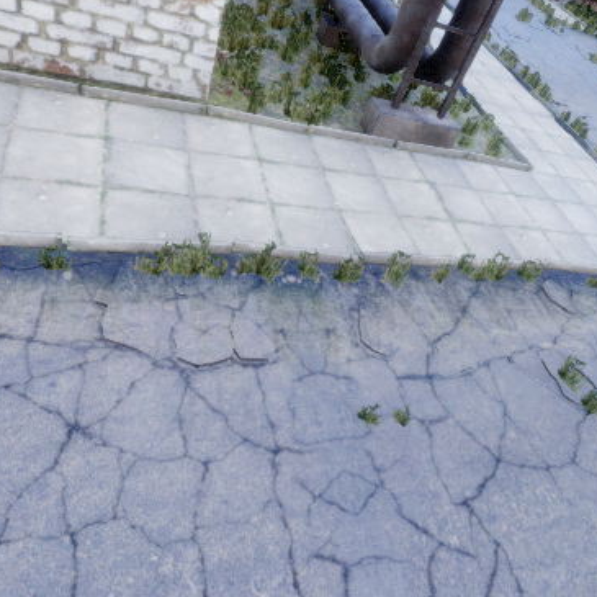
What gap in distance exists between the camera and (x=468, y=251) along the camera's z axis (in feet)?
25.3

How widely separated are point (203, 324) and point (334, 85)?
21.9 feet

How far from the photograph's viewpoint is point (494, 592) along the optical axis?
174 inches

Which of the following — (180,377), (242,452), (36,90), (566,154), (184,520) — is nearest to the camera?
(184,520)

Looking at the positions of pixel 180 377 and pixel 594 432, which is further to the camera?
pixel 594 432

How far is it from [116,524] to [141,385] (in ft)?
3.80

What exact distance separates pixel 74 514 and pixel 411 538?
261 cm

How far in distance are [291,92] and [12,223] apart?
5396 millimetres

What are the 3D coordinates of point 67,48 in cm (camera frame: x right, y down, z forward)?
(-313, -350, 763)

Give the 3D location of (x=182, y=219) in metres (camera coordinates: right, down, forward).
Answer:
(-1.33, -0.96, 6.50)

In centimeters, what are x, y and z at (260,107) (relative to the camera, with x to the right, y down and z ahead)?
(-59, -326, 885)

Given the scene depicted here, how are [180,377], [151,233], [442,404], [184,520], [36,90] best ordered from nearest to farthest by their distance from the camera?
[184,520], [180,377], [442,404], [151,233], [36,90]

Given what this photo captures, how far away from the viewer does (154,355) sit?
516cm

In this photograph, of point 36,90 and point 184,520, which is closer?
point 184,520

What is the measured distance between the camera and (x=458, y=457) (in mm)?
5215

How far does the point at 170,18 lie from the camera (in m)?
7.50

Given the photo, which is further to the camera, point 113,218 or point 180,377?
point 113,218

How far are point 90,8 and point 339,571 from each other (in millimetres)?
7392

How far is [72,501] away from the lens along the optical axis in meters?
4.21

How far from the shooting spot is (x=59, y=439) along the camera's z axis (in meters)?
4.48

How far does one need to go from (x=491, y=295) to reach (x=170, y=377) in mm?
4450

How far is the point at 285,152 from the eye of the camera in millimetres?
8141

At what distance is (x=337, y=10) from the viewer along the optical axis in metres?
10.8
